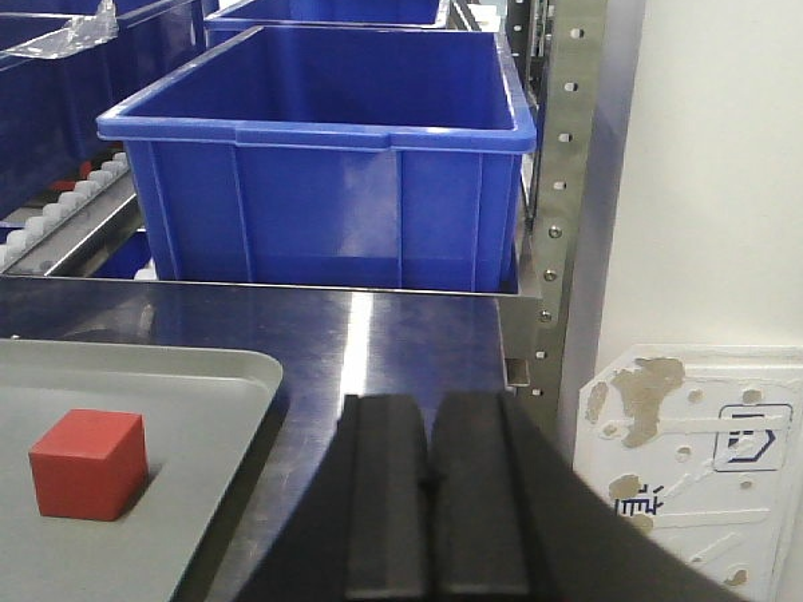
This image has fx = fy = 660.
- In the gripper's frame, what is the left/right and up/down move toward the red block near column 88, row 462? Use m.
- Move the gripper 0.145 m to the left and 0.117 m down.
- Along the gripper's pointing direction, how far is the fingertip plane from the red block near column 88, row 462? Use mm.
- I'd say 139 mm.
